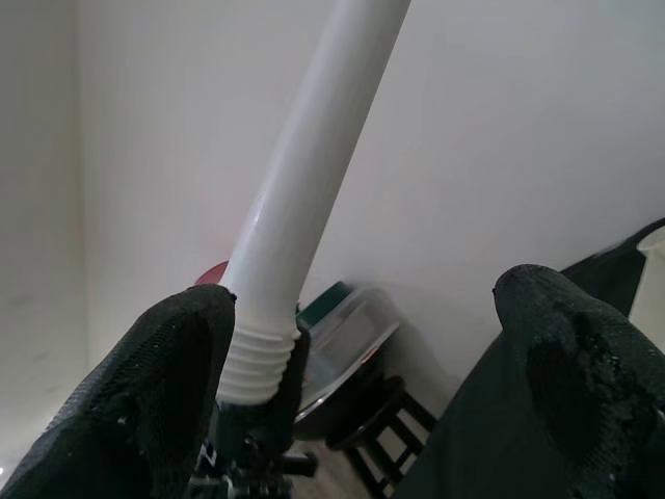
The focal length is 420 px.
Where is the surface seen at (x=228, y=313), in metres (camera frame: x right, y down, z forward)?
(-0.023, 0.015, 0.092)

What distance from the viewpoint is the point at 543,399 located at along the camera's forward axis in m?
0.077

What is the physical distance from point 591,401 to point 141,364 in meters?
0.070

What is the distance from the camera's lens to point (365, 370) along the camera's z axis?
1005mm

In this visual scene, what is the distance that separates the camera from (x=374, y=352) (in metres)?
1.030

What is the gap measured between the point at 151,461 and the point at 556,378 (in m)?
0.068

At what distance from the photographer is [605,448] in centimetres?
6.3

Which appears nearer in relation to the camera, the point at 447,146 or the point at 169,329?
the point at 169,329

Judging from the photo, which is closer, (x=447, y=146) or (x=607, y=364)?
(x=607, y=364)

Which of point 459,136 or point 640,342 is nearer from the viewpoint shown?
point 640,342

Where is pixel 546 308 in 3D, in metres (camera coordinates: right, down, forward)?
(0.039, 0.012, 0.078)

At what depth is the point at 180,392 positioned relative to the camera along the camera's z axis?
7.0 cm

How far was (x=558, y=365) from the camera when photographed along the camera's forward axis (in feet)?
0.238

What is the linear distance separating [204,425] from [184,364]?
0.055 ft

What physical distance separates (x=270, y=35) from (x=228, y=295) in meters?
0.807

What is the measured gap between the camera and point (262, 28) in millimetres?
793

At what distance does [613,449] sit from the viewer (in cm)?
6.2

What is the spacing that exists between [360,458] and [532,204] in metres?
0.688

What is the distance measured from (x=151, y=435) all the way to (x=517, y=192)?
84.3 centimetres

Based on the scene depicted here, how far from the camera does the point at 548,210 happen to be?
80.2cm

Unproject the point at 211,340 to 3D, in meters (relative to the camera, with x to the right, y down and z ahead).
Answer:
(-0.024, 0.019, 0.083)
